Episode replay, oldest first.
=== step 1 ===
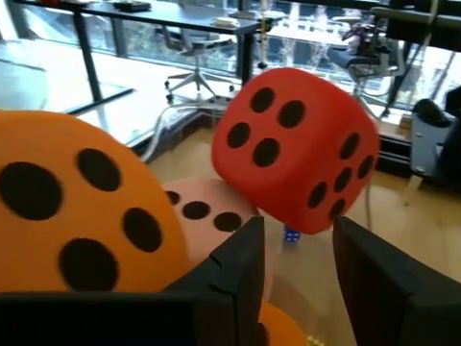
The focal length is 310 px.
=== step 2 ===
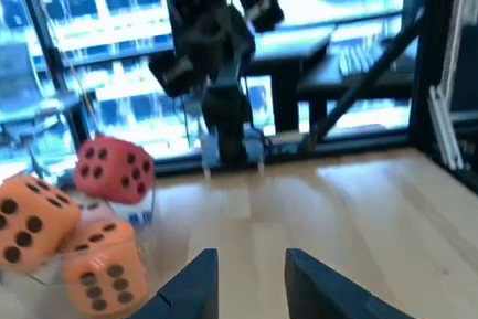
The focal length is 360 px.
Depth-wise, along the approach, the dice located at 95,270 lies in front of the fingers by 0.232 m.
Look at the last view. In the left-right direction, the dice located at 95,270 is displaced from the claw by 0.137 m to the left.
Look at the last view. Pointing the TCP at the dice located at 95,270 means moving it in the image down.
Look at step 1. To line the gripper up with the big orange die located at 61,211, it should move 0.068 m to the left and 0.016 m up.
